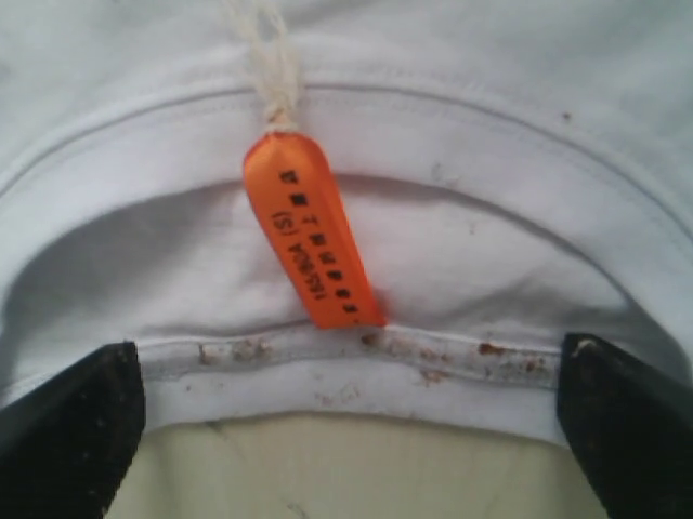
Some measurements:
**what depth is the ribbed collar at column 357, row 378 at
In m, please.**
Around 0.130 metres.

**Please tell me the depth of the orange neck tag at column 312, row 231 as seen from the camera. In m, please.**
0.101 metres or so.

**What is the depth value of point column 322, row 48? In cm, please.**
10.6 centimetres from the camera.

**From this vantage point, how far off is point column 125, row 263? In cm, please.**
Looks like 12.5 centimetres.

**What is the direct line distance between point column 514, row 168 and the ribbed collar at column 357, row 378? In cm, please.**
Estimated: 6.2 centimetres.

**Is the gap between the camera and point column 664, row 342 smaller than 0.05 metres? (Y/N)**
N.

